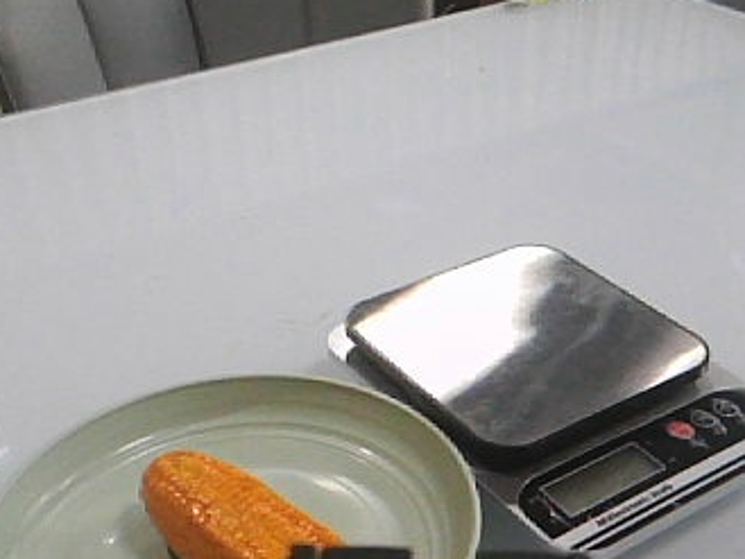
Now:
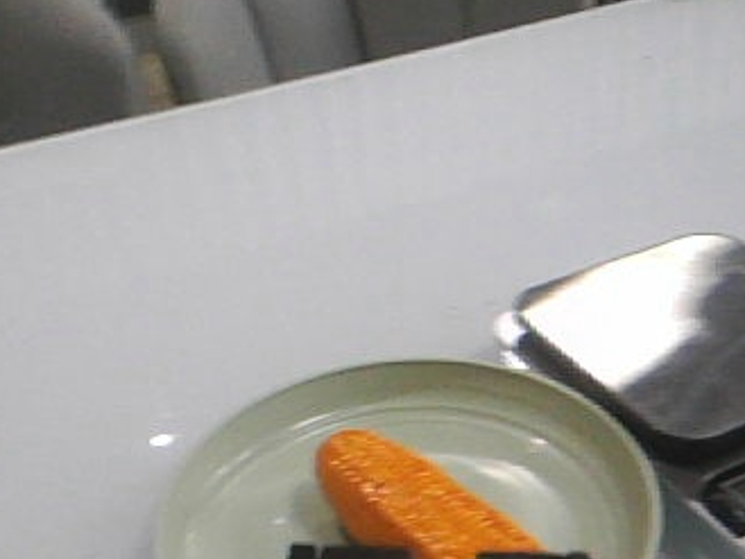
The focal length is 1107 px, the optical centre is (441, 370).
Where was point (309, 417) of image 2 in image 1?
[137, 438]
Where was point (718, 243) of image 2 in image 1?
[543, 254]
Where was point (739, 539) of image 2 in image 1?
[553, 540]
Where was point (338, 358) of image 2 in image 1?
[171, 374]
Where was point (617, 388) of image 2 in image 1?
[444, 399]
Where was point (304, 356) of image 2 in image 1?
[135, 373]
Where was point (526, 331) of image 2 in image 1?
[358, 344]
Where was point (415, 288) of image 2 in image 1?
[250, 301]
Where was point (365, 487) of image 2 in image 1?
[193, 508]
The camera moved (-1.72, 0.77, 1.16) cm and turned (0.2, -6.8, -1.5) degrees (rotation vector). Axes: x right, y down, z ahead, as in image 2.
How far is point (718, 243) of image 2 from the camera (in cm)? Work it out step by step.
Same point in image 1: (543, 254)
Lens distortion: small
Corrected for the turn = (543, 254) rotated by (-0.2, 6.8, 1.5) degrees = (681, 260)
Parallax in x = 681 - 718 = -37 px
Pixels from centre = 681 - 441 = 240 px
Depth = (focal length * move right - pixels from centre * move ahead) / parallax = (1107 * (-1.72) - 240 * 1.16) / (-37) = (-1904.04 - 278.4) / (-37) = -2182.44 / (-37) = 59.0 cm
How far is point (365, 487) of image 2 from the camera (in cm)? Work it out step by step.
Same point in image 1: (193, 508)
Lens distortion: small
Corrected for the turn = (193, 508) rotated by (-0.2, 6.8, 1.5) degrees = (324, 505)
Parallax in x = 324 - 365 = -41 px
Pixels from centre = 324 - 441 = -117 px
Depth = (focal length * move right - pixels from centre * move ahead) / parallax = (1107 * (-1.72) - (-117) * 1.16) / (-41) = (-1904.04 - (-135.72)) / (-41) = -1768.32 / (-41) = 43.1 cm
